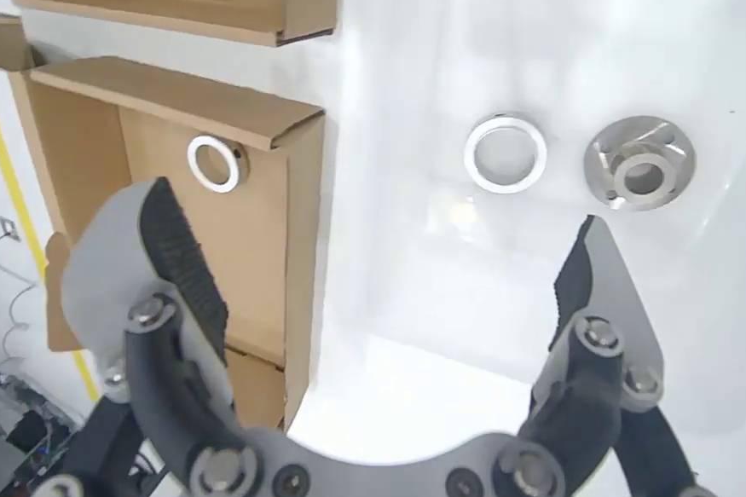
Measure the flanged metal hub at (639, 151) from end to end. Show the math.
Actual size ≈ 5.2 cm
Edge pixels: (639, 116), (639, 210)
Size in pixels = 210 − 116 = 94 px
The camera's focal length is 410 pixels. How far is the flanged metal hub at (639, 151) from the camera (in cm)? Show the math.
Depth = focal length × actual size / size in pixels = 410 × 5.2 / 94 = 22.7 cm
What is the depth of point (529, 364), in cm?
32.6
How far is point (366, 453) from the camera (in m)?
0.469
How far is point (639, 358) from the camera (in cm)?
8.3
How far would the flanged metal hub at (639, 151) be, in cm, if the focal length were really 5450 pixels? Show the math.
Depth = focal length × actual size / size in pixels = 5450 × 5.2 / 94 = 301.5 cm
